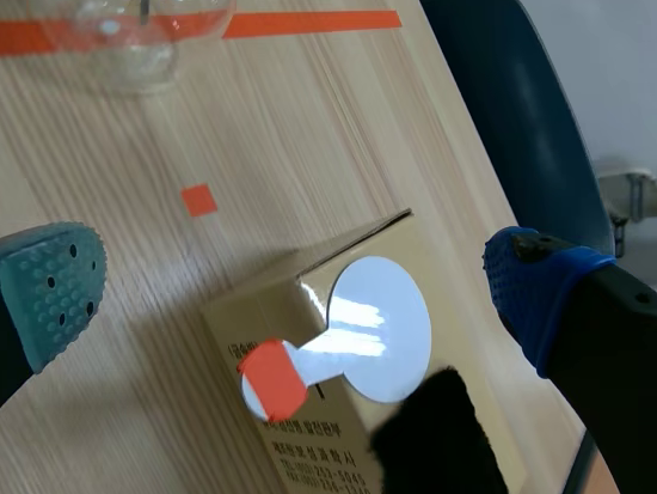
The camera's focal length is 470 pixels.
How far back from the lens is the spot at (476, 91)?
58.6cm
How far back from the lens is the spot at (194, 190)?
29.9cm
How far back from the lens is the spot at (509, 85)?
58.2cm
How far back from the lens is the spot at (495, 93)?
58.5cm
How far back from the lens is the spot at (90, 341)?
24.2cm
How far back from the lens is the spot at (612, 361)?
7.6cm
